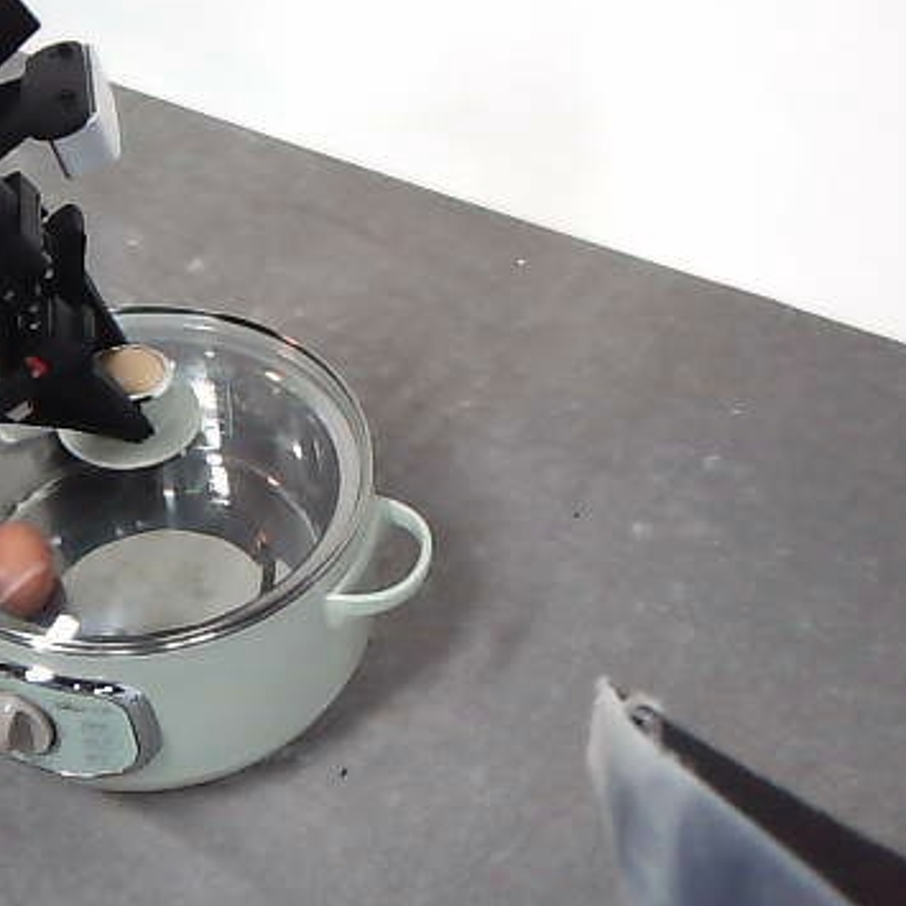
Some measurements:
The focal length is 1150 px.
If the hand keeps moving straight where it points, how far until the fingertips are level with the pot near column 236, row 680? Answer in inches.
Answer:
13.4 inches.
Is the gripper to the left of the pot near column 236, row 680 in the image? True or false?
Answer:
False.
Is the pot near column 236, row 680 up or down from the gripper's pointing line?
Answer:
Down.
